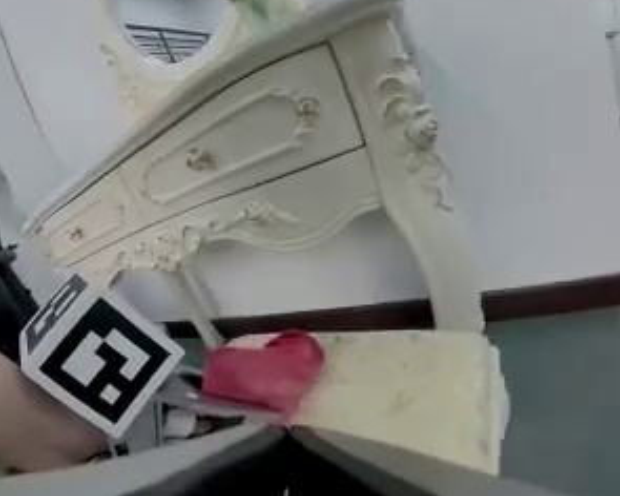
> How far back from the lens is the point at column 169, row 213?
approx. 50.2 centimetres
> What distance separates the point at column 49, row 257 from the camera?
approx. 68.5 centimetres
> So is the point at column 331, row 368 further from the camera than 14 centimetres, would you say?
yes
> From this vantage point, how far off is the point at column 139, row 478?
approx. 5.7 centimetres
